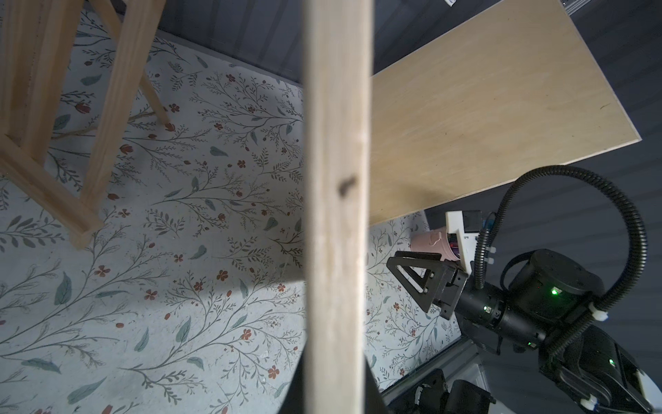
1. Which is nearer in depth, the surface at (298, 209) or the surface at (136, 198)?
The surface at (136, 198)
2. Of the two, the surface at (453, 345) and the surface at (211, 14), which is closest to the camera?
The surface at (211, 14)
3. Of the surface at (529, 269) and the surface at (430, 58), which is a longer way from the camera?
The surface at (430, 58)
4. is the surface at (542, 32) further away than 20 cm from cam
True or false?
True
5. Distance of the surface at (529, 269) relative to the surface at (542, 32)?
38.2 cm
6. What's the 3D distance the surface at (430, 58) to the surface at (136, 198)?
55.8 cm
